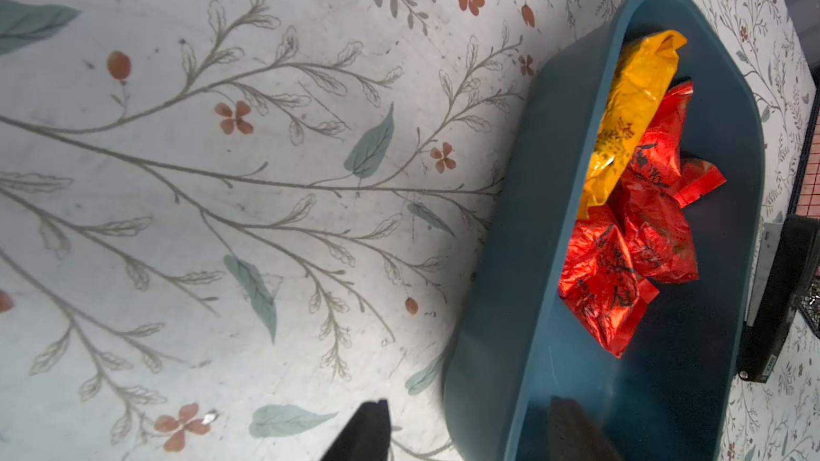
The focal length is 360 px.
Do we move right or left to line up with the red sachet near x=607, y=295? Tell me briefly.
Should be right.
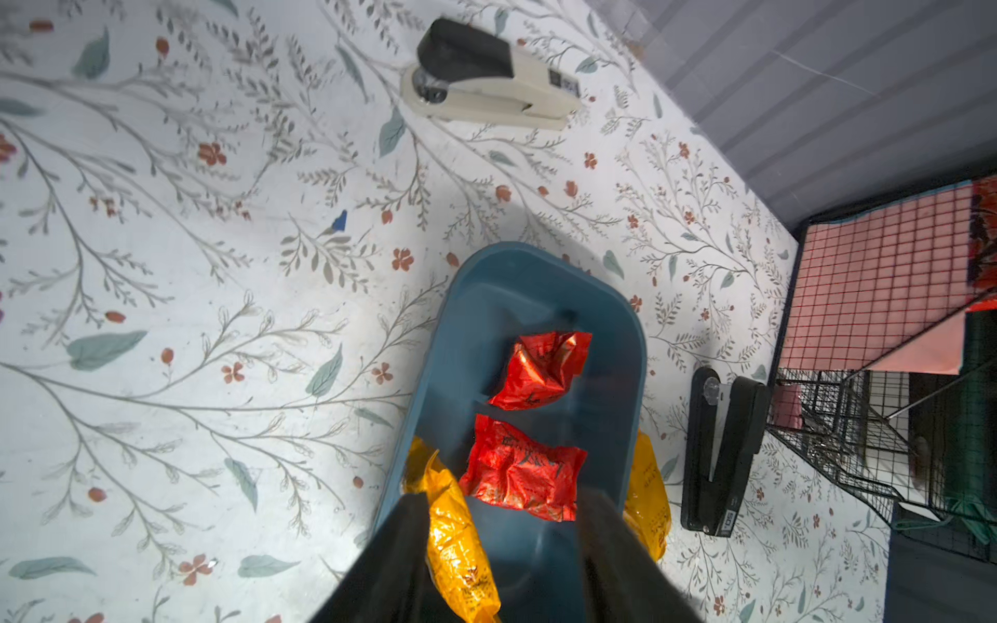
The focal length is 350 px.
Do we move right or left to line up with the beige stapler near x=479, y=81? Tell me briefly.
Should be left.
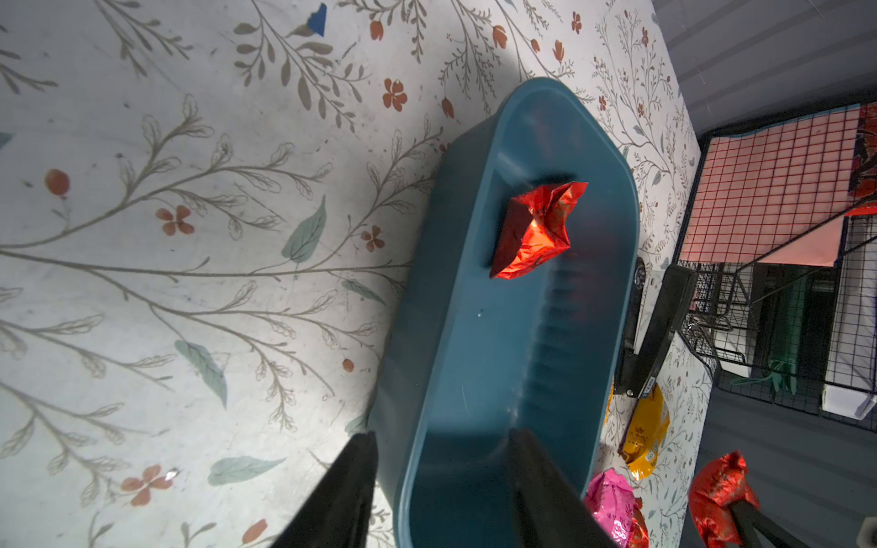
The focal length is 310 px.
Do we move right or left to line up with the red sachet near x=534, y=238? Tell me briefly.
Should be right.
